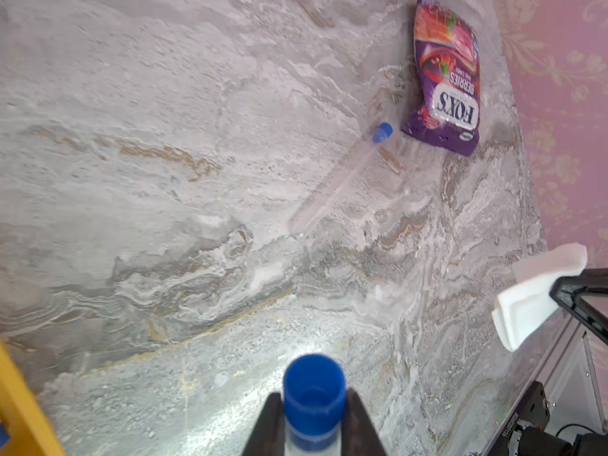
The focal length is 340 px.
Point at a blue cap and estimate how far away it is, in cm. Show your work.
Location: (312, 376)
Opposite edges: (284, 402), (344, 402)
Apparent size = 344 - 284 = 60 px
True size ≈ 1.5 cm
Depth = focal length * true size / apparent size = 340 * 1.5 / 60 = 8.5 cm
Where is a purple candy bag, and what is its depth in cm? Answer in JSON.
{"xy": [445, 118], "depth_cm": 40.6}
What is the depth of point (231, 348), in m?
0.274
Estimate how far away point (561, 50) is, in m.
0.555
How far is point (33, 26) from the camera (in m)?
0.212
